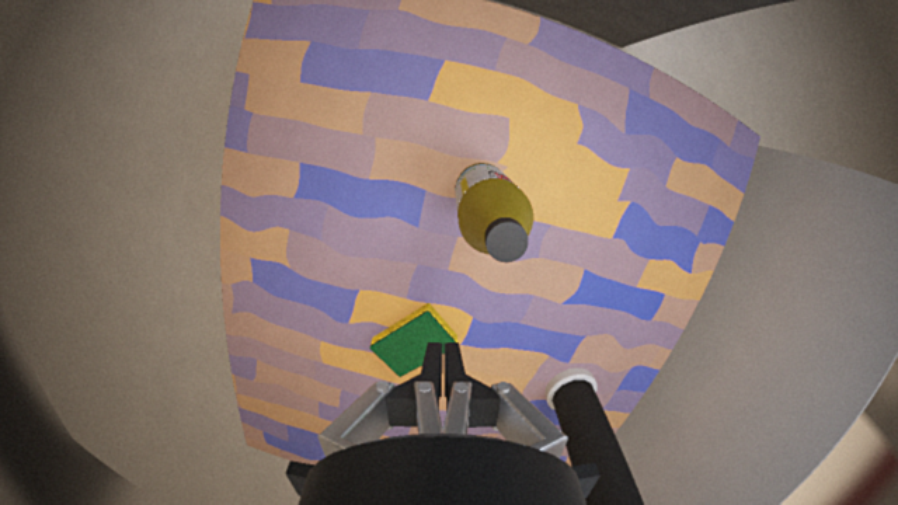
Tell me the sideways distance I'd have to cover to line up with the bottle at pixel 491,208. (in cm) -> 3.6 centimetres right.
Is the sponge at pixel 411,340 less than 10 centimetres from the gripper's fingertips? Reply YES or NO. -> NO.
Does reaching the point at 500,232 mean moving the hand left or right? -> Right.
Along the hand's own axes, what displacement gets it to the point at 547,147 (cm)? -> 12.7 centimetres right; 6.8 centimetres up; 29.7 centimetres forward.
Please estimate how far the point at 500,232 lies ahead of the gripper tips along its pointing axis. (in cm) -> 10.3 centimetres.
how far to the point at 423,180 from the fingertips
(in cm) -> 30.0 centimetres.
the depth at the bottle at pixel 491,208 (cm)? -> 26.0 centimetres.
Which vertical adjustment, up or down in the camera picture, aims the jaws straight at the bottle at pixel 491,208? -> Up.
